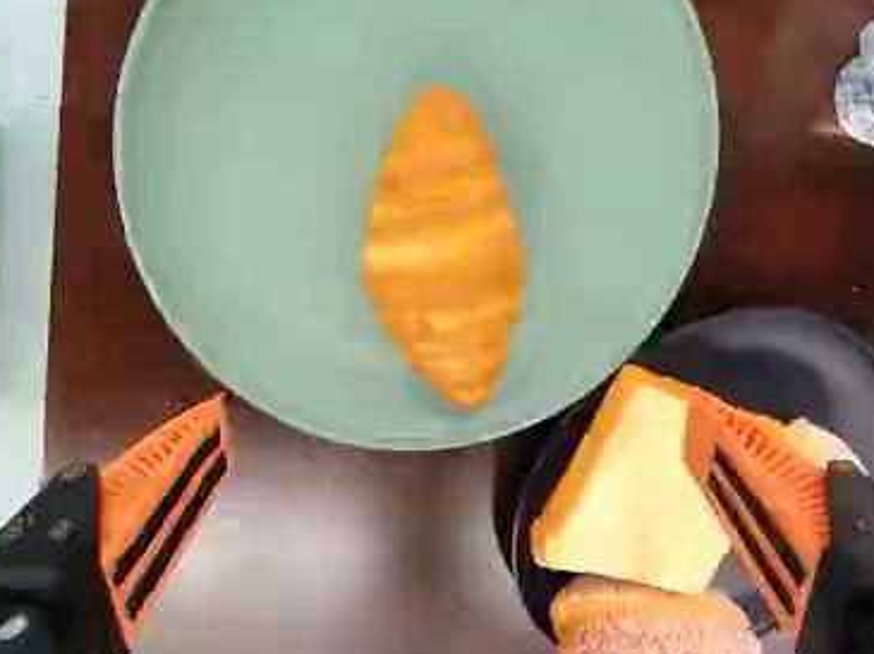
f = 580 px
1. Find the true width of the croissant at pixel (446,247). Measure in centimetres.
around 6.3 centimetres
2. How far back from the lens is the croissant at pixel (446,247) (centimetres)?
around 22.2 centimetres
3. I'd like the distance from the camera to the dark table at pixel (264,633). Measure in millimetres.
around 315 millimetres
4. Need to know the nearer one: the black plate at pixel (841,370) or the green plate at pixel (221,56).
the green plate
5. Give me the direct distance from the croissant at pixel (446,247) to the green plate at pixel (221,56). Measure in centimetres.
around 10.9 centimetres
